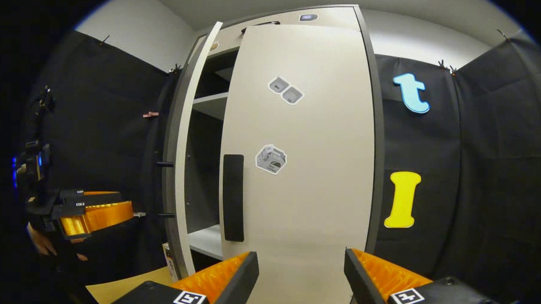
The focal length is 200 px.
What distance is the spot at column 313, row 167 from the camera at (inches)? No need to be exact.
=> 11
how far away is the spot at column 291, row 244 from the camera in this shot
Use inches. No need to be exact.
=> 11
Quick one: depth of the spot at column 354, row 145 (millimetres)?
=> 272
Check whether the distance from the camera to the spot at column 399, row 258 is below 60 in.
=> Yes
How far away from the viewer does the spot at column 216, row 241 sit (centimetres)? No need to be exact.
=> 46
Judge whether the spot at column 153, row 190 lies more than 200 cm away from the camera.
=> No
